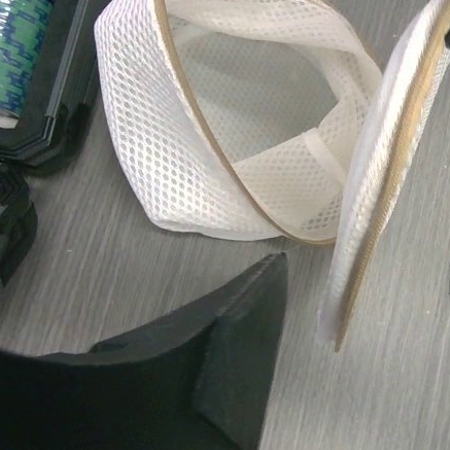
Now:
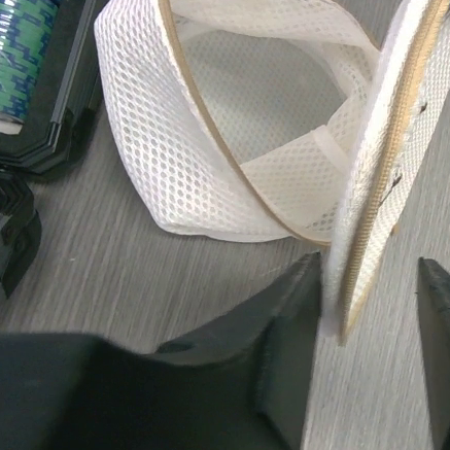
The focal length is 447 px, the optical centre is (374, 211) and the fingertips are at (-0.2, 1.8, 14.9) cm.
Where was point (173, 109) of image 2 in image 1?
[168, 110]
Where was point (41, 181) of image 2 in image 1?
[38, 175]
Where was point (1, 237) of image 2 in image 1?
out of view
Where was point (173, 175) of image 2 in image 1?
[167, 173]
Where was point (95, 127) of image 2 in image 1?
[90, 122]
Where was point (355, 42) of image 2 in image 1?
[348, 48]
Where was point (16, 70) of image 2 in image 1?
[12, 66]
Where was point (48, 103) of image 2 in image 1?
[43, 98]
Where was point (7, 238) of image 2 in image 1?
[3, 227]
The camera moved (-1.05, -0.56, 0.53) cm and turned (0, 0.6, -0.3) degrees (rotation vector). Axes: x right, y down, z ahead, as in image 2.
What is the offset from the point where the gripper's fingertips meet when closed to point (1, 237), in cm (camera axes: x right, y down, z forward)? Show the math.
Same point in image 1: out of view, so can't triangulate
Estimated depth ≈ 20.4 cm
Right of the camera ≈ -17.3 cm
Down from the camera ≈ 1.2 cm
From the fingertips = (right, down, depth) - fingertips = (-17.3, 1.2, 20.4) - (-0.2, 1.8, 14.9) = (-17.1, -0.6, 5.5) cm
Would the fingertips close on that exact spot? no
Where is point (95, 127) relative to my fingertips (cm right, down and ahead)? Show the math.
Same point in image 1: (90, 122)
Lens distortion: small
With the camera's turn undone = (90, 122) rotated by (0, -0.6, 0.3) degrees = (84, 120)
Parallax in x = 84 - 95 = -11 px
Pixels from centre = 84 - 374 = -290 px
Depth = (focal length × move right - pixels from centre × move ahead) / parallax = (447 × (-1.05) - (-290) × 0.53) / (-11) = (-469.35 - (-153.7)) / (-11) = -315.65 / (-11) = 28.7 cm
Right of the camera ≈ -18.2 cm
Down from the camera ≈ -5.5 cm
From the fingertips = (right, down, depth) - fingertips = (-18.2, -5.5, 28.7) - (-0.2, 1.8, 14.9) = (-18.0, -7.3, 13.8) cm
Would the fingertips close on that exact spot? no
